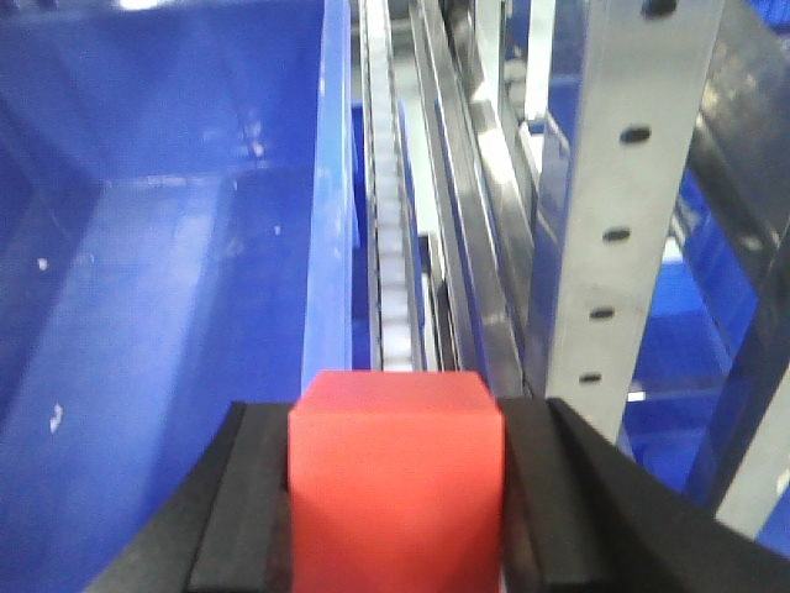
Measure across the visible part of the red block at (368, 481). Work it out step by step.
True size ≈ 3.2 cm
Edges: (288, 481), (504, 481)
Size in pixels = 504 - 288 = 216 px
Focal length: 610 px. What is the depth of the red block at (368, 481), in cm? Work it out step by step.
Distance from the camera = focal length · true size / size in pixels = 610 · 3.2 / 216 = 9.0 cm
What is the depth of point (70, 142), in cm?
57.8
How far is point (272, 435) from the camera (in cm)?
9.6
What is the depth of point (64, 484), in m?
0.40
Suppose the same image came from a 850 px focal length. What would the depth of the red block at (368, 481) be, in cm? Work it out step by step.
Distance from the camera = focal length · true size / size in pixels = 850 · 3.2 / 216 = 12.6 cm
